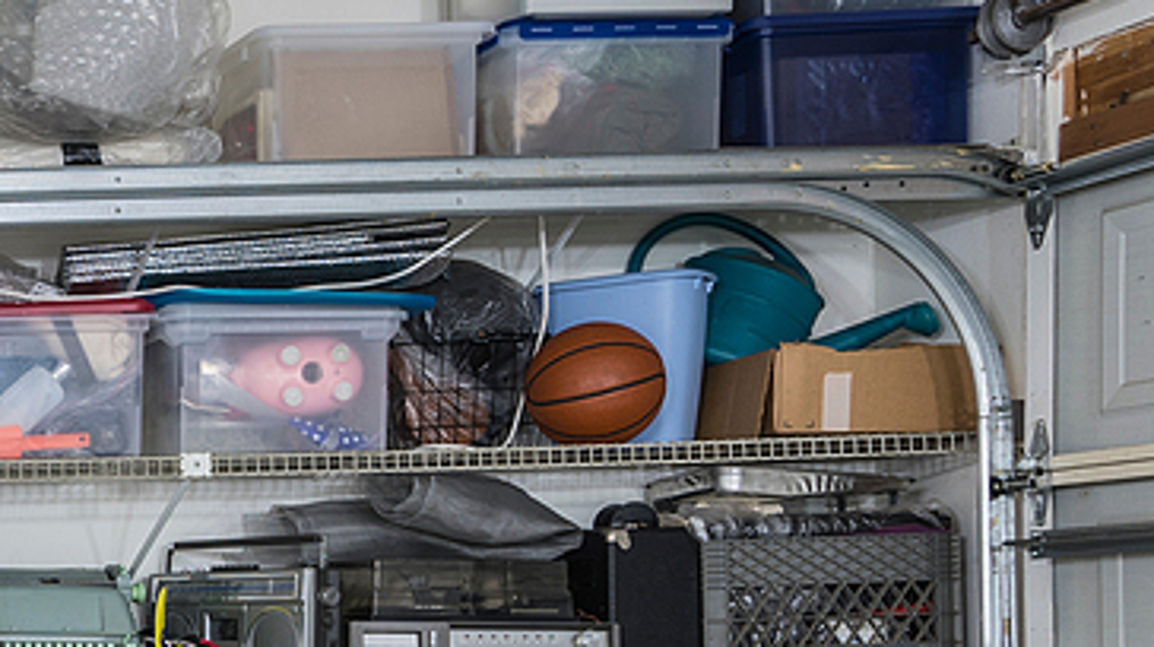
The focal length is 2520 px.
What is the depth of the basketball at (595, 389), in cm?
539.5
